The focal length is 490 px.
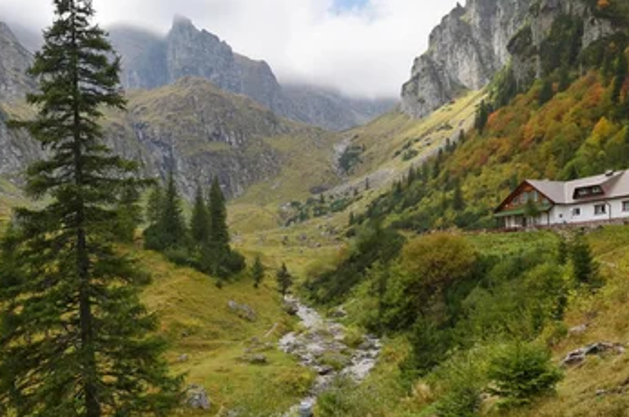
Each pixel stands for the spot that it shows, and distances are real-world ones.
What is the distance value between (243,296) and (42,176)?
4816cm

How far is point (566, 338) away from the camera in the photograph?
17.7 meters

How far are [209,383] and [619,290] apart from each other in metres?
25.0

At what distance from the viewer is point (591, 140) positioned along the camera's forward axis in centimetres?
7827

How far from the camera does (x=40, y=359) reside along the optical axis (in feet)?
43.4

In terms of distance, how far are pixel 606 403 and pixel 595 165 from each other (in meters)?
71.5

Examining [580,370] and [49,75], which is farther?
[49,75]

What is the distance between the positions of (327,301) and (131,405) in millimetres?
55563

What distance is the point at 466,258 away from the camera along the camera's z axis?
128 ft

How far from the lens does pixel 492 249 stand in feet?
139

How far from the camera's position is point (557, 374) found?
10.8 m

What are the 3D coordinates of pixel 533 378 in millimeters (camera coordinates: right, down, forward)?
(4972, 3868, 10855)

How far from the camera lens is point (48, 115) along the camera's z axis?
47.8 feet

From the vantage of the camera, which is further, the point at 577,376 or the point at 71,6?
the point at 71,6

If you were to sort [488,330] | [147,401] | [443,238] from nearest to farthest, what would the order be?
[147,401]
[488,330]
[443,238]

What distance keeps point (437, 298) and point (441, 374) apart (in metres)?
19.7

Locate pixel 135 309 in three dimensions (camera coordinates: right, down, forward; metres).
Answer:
(-5.22, 2.97, 14.10)

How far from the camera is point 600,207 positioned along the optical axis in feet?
179

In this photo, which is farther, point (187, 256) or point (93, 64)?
point (187, 256)

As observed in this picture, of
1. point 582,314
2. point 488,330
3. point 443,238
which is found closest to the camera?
point 582,314

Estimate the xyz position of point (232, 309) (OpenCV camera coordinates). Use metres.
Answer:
(-9.23, 11.54, 54.85)

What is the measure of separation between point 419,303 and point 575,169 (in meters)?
46.0

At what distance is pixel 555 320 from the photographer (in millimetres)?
21762
